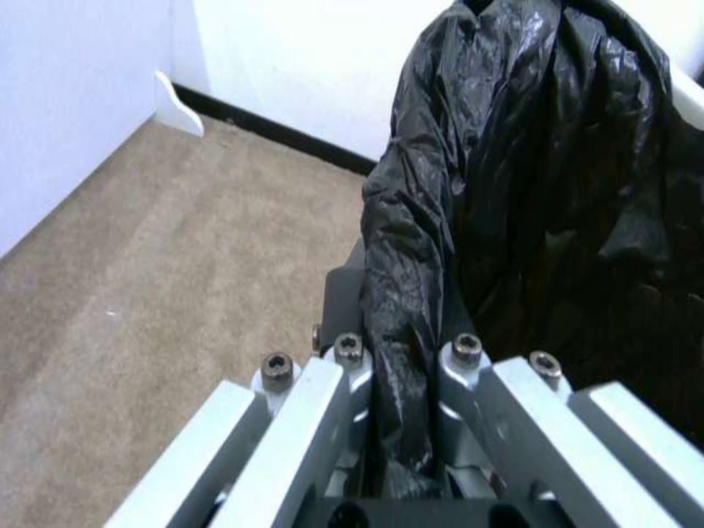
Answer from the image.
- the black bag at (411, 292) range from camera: 0.102 meters
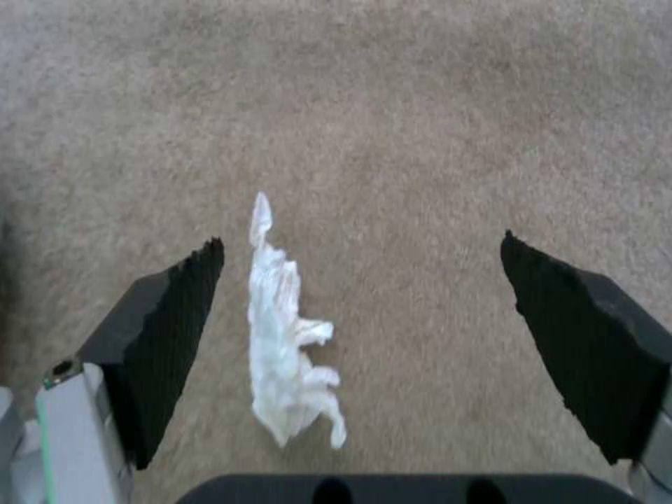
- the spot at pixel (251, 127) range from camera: 0.273 meters
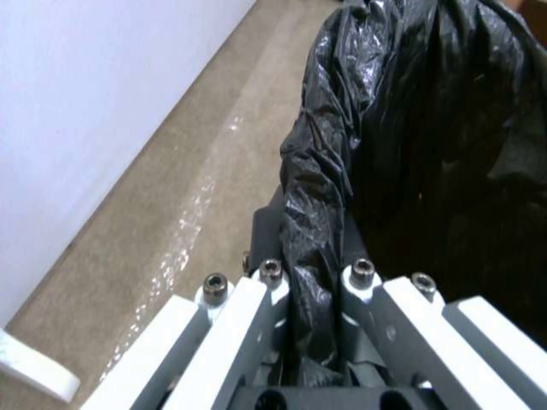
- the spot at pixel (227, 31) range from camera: 1.042 meters
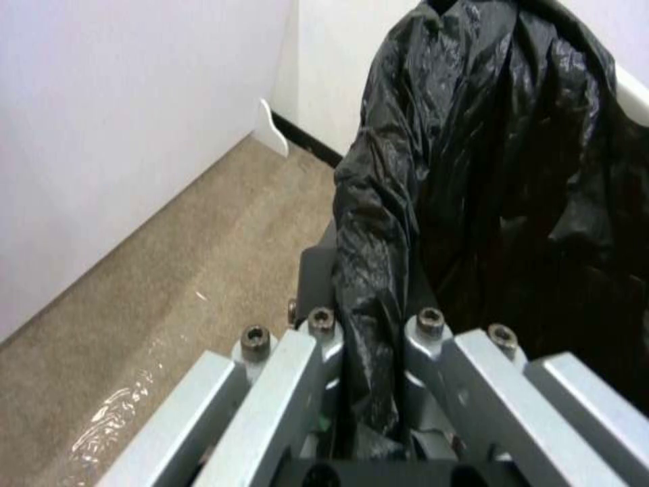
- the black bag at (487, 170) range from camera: 0.186 meters
